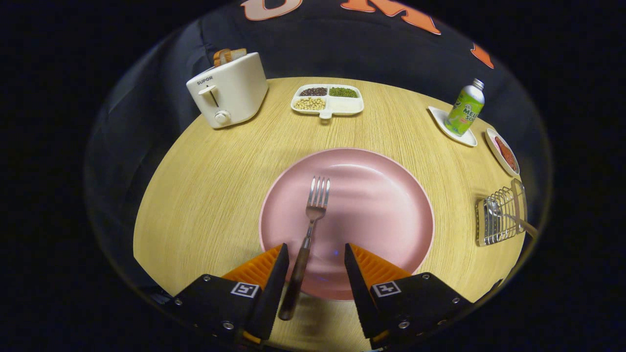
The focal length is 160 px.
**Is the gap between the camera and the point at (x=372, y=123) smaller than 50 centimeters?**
Yes

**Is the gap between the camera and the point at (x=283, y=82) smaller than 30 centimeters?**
No

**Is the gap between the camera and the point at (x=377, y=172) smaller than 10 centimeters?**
No

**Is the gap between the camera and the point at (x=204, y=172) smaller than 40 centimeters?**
Yes

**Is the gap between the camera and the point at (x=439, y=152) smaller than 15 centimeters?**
No

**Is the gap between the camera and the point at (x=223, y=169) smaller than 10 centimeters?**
No

